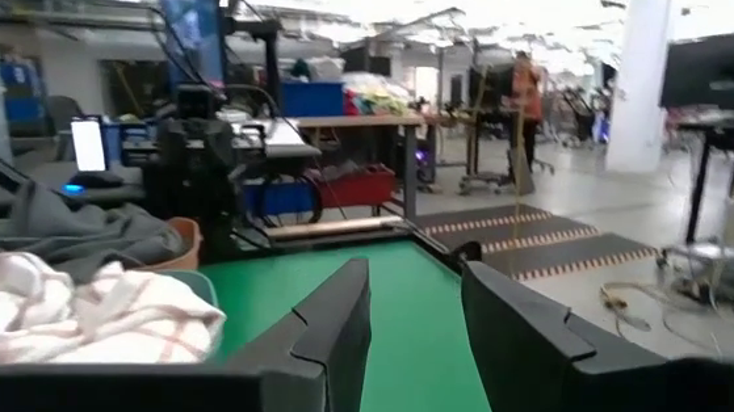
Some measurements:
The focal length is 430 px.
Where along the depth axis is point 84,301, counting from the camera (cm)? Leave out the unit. 35.4
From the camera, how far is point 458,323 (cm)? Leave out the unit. 54.6
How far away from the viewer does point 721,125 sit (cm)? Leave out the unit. 246.5
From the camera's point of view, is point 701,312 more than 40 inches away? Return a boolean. true
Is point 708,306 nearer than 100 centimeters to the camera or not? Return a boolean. false
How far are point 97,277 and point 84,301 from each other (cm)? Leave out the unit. 2.4
